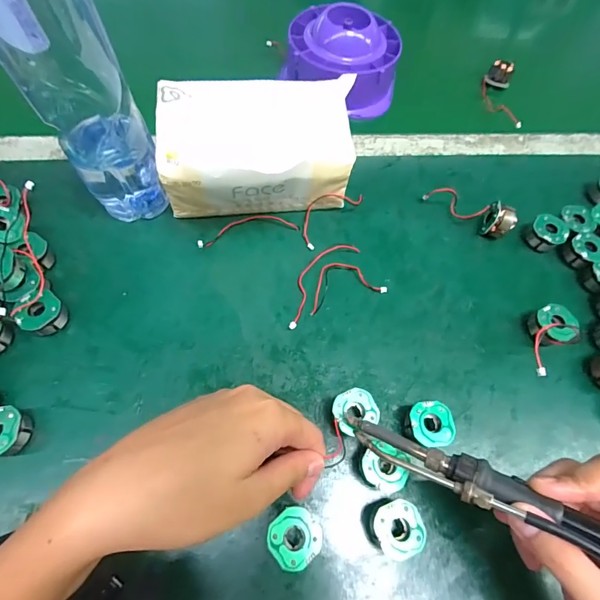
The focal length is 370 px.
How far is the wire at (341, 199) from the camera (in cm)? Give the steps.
Edges: (307, 248), (362, 194)
Actual size ≈ 7.1 cm
Size in pixels = √((362 - 307)² + (248 - 194)²) = 77 px
Depth = focal length × actual size / size in pixels = 370 × 7.1 / 77 = 34.1 cm
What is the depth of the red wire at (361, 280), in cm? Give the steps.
Edges: (310, 313), (387, 289)
Actual size ≈ 7.0 cm
Size in pixels = √((387 - 310)² + (313 - 289)²) = 81 px
Depth = focal length × actual size / size in pixels = 370 × 7.0 / 81 = 32.0 cm
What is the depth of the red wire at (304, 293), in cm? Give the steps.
Edges: (355, 247), (288, 326)
Actual size ≈ 9.0 cm
Size in pixels = √((355 - 288)² + (326 - 247)²) = 104 px
Depth = focal length × actual size / size in pixels = 370 × 9.0 / 104 = 32.0 cm
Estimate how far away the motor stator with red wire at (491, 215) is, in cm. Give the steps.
Edges: (434, 189), (510, 231)
Actual size ≈ 8.4 cm
Size in pixels = √((510 - 434)² + (231 - 189)²) = 87 px
Depth = focal length × actual size / size in pixels = 370 × 8.4 / 87 = 35.7 cm
